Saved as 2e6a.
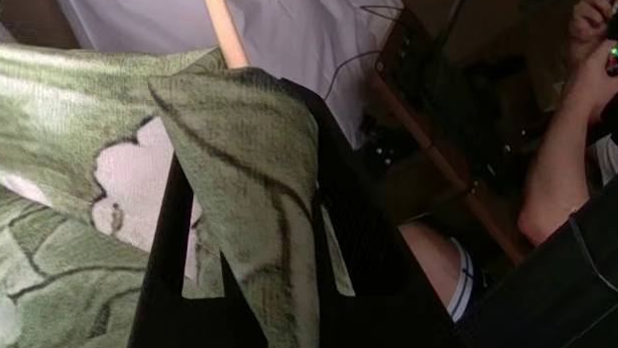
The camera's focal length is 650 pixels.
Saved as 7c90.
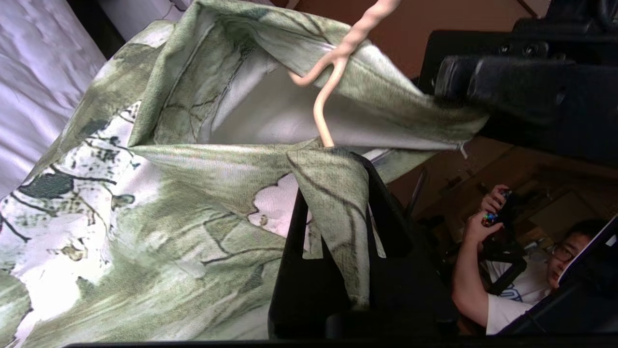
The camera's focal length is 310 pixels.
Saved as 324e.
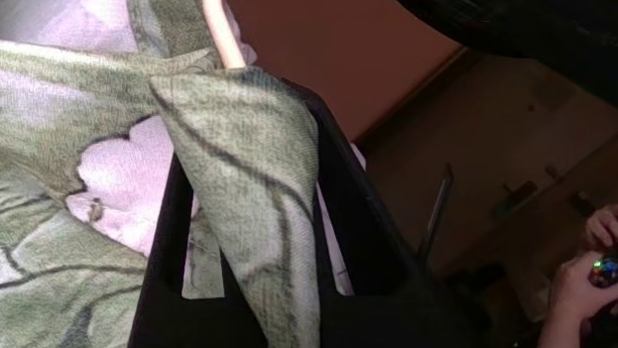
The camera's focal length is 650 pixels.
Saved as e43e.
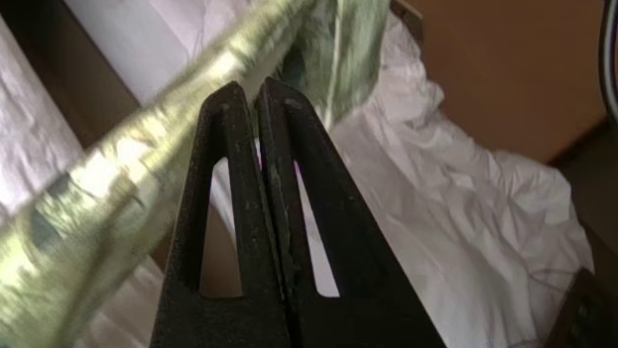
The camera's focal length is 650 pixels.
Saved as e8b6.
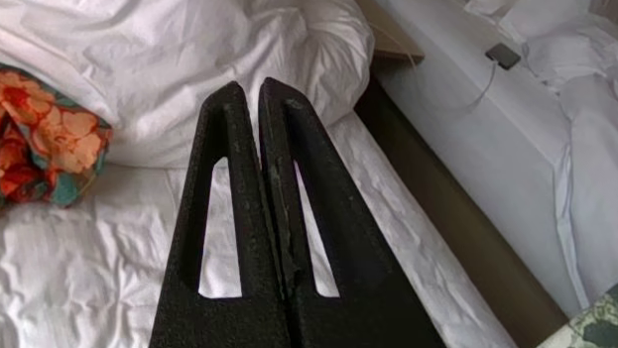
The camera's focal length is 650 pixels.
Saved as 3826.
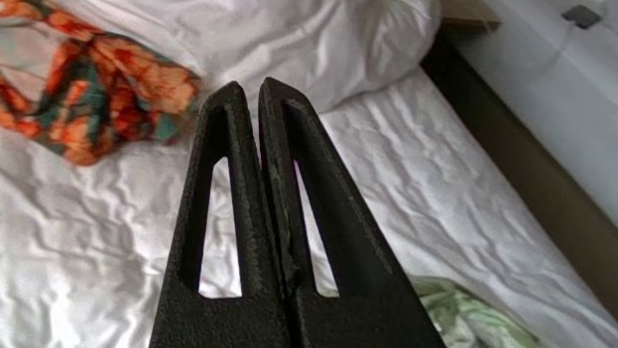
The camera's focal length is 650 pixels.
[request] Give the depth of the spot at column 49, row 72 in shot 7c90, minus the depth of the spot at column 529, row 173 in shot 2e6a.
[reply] -56.7 cm
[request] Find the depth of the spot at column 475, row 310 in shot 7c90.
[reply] around 91.7 cm
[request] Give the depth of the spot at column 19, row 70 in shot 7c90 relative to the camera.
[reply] around 54.7 cm
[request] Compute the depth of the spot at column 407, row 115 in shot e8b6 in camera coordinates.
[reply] around 191.7 cm
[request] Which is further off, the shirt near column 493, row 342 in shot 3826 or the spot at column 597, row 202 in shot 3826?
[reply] the spot at column 597, row 202 in shot 3826
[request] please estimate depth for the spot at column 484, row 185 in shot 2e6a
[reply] around 102.0 cm
